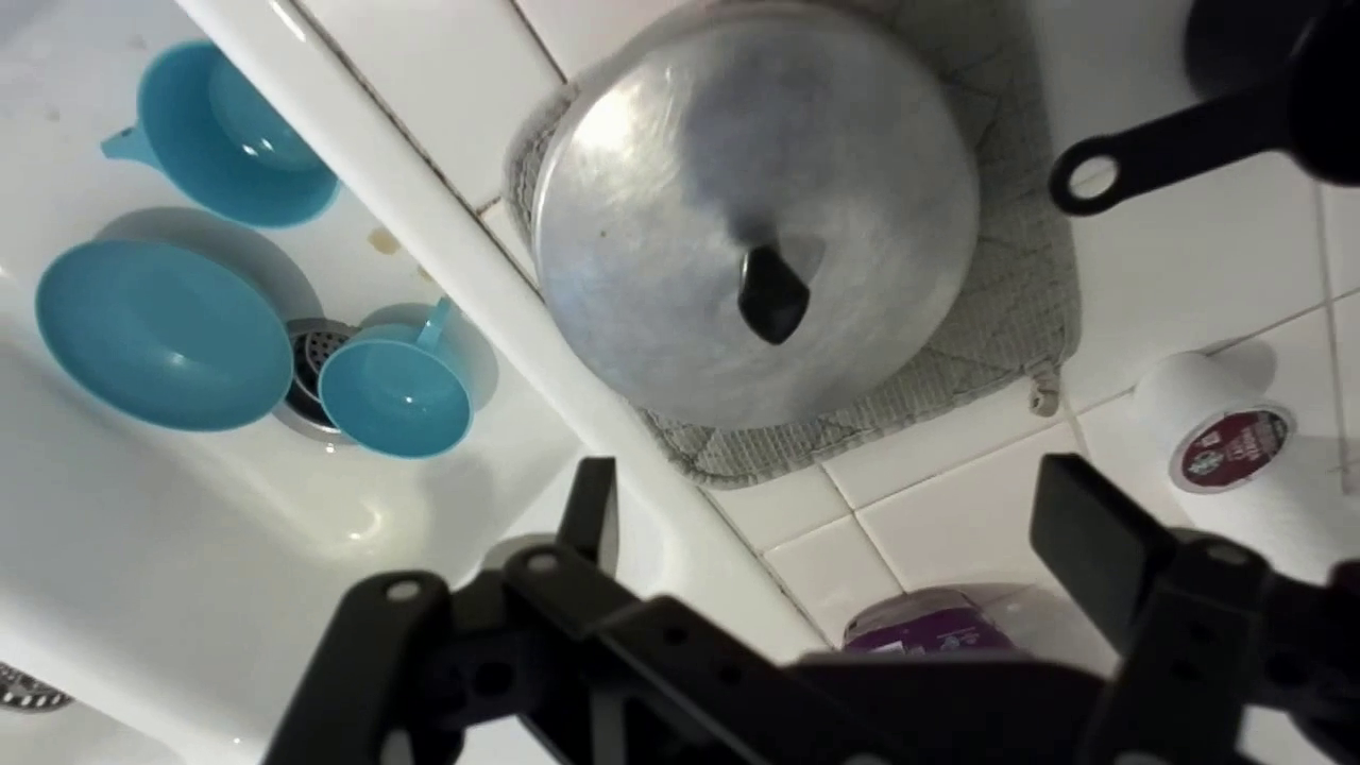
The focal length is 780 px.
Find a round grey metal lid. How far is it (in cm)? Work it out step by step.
Position in the image: (758, 189)
Edge pixels: (534, 231), (977, 197)
Size in the image = √((977 − 534)² + (231 − 197)²) = 444 px
Actual size ≈ 14.6 cm
Distance = focal length × actual size / size in the image = 780 × 14.6 / 444 = 25.6 cm
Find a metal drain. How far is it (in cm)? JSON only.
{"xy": [319, 336], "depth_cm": 53.3}
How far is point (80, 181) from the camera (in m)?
0.454
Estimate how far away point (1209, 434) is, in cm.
31.0
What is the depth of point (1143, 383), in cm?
34.6
